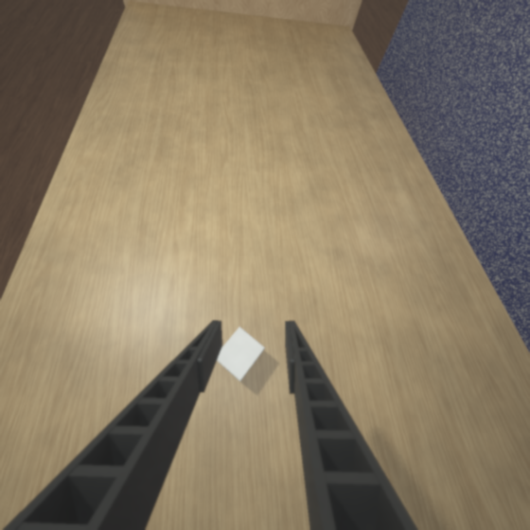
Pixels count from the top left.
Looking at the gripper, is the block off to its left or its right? Pretty sure it's left.
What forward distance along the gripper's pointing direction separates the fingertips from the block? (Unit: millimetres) Estimated 91 mm.
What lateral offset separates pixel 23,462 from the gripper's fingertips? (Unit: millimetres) Close to 198 mm left.
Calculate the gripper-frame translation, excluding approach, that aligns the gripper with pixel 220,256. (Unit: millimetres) 57 mm left and 7 mm up in the tool frame.
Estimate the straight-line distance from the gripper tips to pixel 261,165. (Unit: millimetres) Something like 333 mm.
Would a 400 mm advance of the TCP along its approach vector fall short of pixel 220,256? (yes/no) No.
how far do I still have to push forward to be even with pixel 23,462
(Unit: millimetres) Close to 45 mm.
